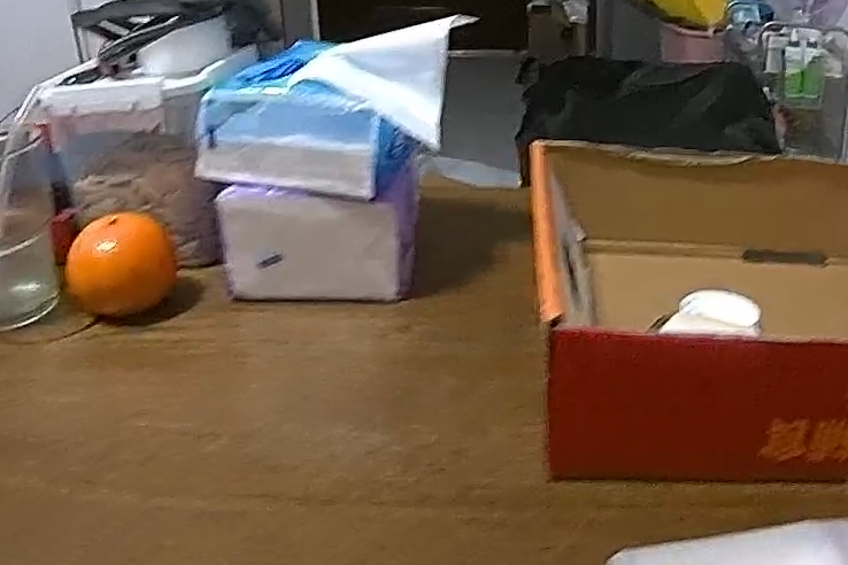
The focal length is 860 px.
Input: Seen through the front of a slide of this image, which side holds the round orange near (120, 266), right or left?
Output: Left.
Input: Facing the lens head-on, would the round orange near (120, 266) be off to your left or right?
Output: Right.
